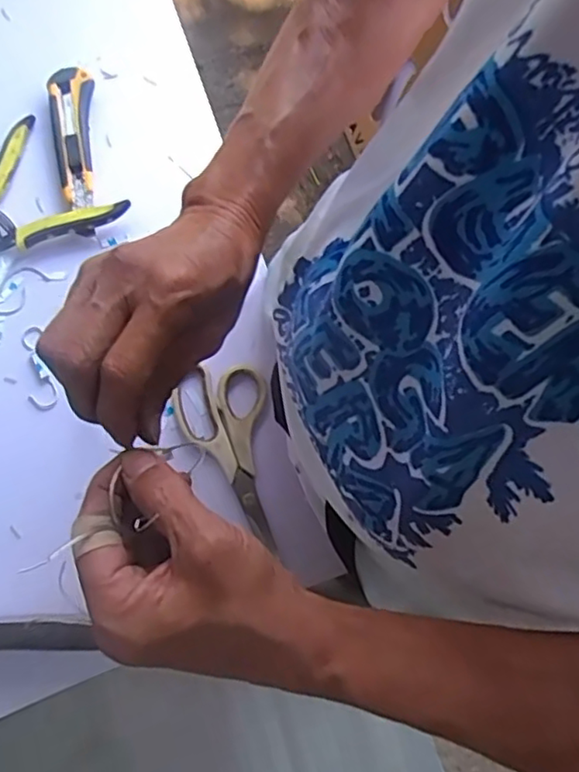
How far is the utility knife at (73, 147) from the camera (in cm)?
56.7
